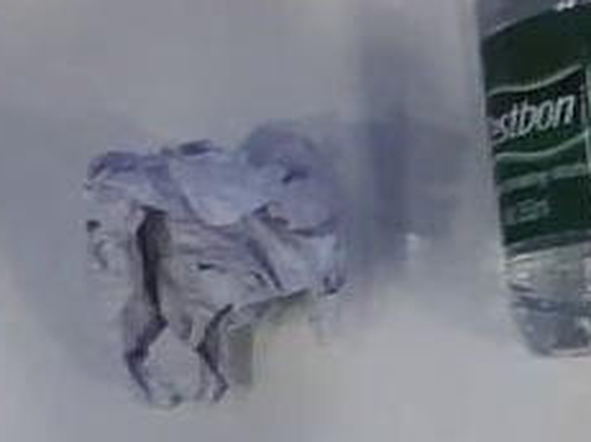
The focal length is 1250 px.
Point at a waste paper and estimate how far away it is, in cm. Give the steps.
Location: (211, 266)
Edge pixels: (105, 286), (344, 246)
Span in pixels = √((344 − 105)² + (286 − 246)²) = 242 px
Real span ≈ 6.0 cm
Distance from the camera = focal length × real span ÷ span in pixels = 1250 × 6.0 ÷ 242 = 31.0 cm
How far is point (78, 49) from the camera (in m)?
0.357
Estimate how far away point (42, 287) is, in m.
0.356
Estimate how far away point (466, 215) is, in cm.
35.7
